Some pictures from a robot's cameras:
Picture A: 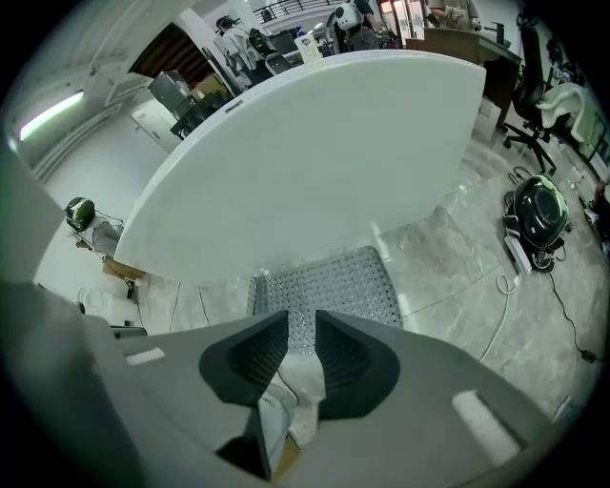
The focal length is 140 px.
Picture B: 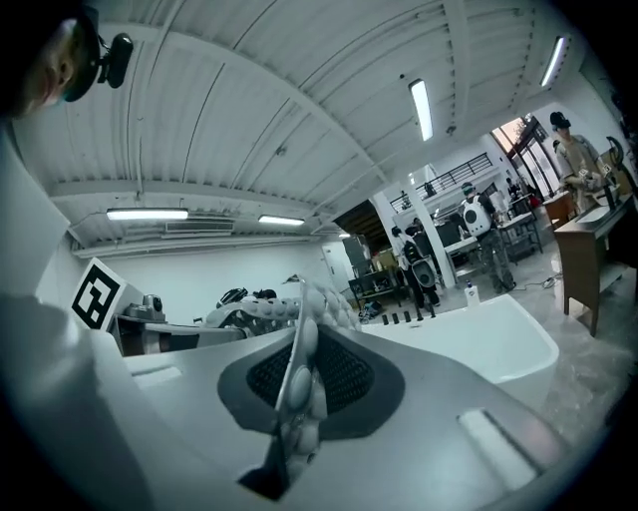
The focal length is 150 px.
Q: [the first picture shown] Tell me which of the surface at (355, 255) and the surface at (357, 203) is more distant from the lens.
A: the surface at (355, 255)
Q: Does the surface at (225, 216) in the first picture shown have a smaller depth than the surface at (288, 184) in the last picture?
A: yes
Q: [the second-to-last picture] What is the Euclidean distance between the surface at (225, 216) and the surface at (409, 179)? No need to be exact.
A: 49 cm
